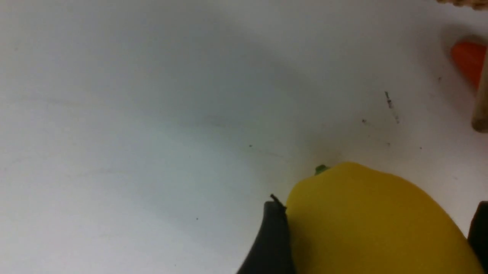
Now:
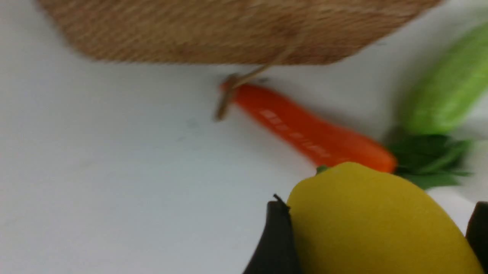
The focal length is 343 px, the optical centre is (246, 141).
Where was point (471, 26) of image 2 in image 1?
out of view
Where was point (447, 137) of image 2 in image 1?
out of view
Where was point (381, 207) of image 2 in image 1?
moved
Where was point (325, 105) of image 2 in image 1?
out of view
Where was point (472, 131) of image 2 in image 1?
out of view
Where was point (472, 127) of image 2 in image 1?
out of view
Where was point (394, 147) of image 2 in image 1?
out of view
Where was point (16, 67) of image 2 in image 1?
out of view
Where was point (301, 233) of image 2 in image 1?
on the gripper
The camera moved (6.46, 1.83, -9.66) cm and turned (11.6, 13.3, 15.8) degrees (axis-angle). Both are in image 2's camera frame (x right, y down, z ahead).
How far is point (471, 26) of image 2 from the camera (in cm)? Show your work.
Match in image 1: out of view, so can't triangulate
Depth ≈ 32.5 cm
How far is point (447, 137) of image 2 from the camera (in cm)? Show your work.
Match in image 1: out of view, so can't triangulate
Depth ≈ 26.4 cm
